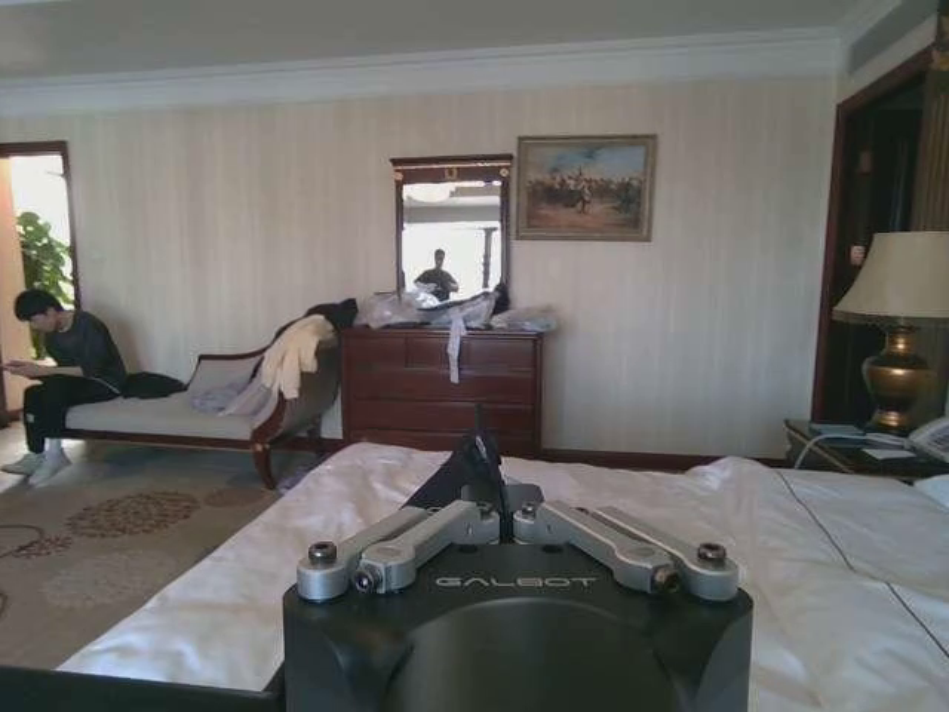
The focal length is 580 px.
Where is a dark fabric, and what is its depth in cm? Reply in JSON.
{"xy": [86, 347], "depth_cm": 353.6}
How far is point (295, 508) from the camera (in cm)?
138.3
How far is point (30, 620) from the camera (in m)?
1.992
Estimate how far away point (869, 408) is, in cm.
315.6
